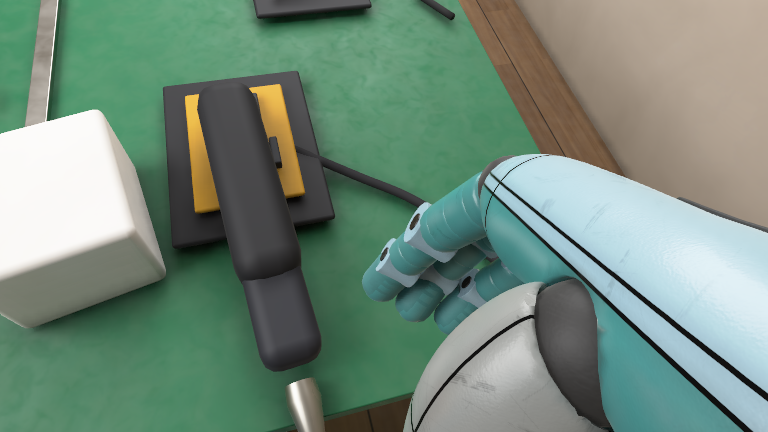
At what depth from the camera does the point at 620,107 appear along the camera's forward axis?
5.534 ft

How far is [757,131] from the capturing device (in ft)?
4.047

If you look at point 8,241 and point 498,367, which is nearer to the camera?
point 498,367

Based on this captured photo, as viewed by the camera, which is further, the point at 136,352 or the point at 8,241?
the point at 136,352

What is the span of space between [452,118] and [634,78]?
109.7 cm

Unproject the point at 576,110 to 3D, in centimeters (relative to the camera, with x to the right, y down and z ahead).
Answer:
(75.0, -41.1, 187.6)

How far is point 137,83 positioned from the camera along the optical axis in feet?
2.628

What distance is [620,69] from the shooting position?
1.654 m

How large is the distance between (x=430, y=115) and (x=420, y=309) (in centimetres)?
63.2

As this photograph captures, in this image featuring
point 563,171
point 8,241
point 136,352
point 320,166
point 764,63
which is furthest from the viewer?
point 764,63

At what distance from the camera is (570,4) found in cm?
184.2

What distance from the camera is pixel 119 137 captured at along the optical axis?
74.1 cm

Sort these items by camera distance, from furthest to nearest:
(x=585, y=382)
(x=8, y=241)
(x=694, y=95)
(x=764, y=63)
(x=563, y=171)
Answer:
(x=694, y=95)
(x=764, y=63)
(x=8, y=241)
(x=563, y=171)
(x=585, y=382)

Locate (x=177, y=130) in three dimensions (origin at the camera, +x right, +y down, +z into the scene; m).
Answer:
(-0.313, -0.130, 0.730)

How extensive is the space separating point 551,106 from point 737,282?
1.959 metres

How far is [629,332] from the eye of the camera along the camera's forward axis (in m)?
0.071

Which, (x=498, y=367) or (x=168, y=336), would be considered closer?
(x=498, y=367)

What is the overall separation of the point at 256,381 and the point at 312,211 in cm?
23.4

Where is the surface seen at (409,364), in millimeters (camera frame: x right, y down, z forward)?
(32, 185, 600)

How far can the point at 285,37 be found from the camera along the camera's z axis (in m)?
0.890

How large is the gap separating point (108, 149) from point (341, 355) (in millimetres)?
375

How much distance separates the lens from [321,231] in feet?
2.253

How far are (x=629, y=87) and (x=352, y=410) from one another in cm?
152.0
